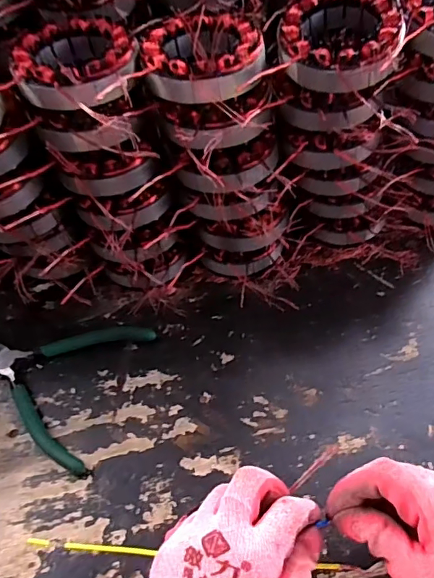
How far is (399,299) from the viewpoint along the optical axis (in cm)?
43.5

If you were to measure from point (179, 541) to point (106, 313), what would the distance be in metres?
0.26

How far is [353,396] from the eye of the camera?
384 millimetres

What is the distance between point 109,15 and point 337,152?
0.20 m

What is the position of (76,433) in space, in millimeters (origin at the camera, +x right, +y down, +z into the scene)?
(-113, 119, 397)

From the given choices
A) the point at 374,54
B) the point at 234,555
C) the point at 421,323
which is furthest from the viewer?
the point at 421,323

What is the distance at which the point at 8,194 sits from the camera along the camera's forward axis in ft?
1.32

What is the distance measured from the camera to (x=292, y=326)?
434 millimetres

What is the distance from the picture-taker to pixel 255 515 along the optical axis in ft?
0.83

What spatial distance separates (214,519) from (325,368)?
0.19 metres

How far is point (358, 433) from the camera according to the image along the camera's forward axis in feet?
1.19

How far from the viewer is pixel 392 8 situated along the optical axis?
0.36m

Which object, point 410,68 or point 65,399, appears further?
point 65,399

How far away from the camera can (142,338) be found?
0.44m

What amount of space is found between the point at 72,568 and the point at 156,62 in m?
0.35

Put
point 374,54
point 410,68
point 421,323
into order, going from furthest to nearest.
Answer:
point 421,323, point 410,68, point 374,54

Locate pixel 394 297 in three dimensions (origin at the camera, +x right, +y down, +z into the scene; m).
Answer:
(0.166, 0.008, 0.438)

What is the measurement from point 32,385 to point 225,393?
0.545 feet

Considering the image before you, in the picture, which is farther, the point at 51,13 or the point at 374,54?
the point at 51,13

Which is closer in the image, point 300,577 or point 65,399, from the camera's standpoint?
point 300,577

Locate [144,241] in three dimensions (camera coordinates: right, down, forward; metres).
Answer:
(-0.061, -0.038, 0.437)

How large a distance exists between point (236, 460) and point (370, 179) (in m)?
0.26

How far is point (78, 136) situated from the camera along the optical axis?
1.225 ft
